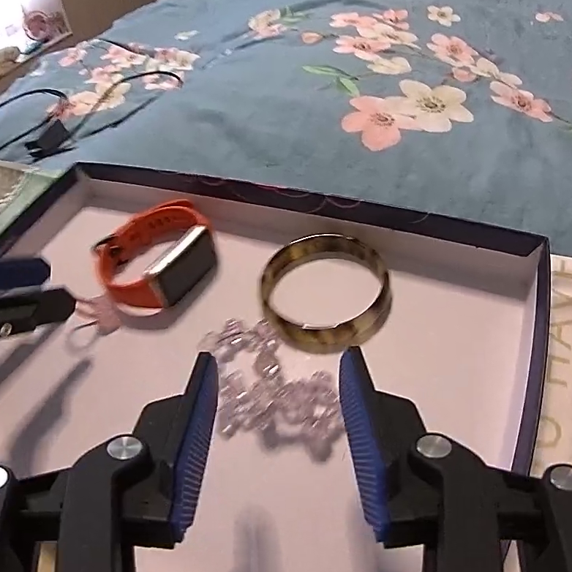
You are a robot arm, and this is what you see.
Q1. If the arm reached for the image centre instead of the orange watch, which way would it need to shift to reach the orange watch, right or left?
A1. left

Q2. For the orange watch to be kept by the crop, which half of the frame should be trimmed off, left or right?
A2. right

